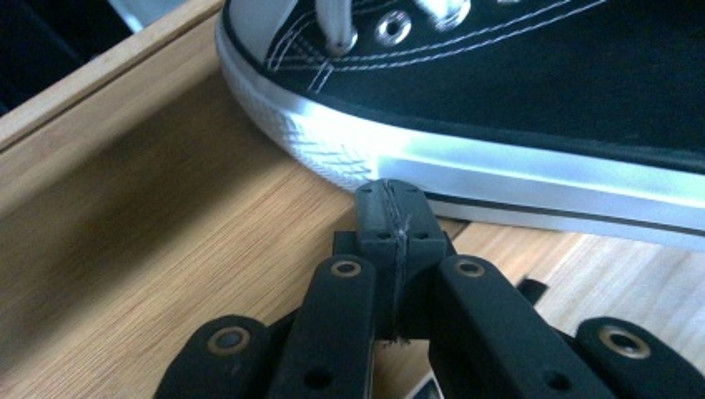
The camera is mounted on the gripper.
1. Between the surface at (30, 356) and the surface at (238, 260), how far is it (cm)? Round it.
That's roughly 8 cm.
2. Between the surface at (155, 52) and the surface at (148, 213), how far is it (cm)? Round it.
That's roughly 10 cm.
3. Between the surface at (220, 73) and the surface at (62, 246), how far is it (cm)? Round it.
That's roughly 10 cm.
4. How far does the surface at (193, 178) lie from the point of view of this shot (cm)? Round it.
14 cm from the camera.
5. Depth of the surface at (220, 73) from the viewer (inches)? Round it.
Maybe 7 in.
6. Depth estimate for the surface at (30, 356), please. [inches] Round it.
That's 5 in.
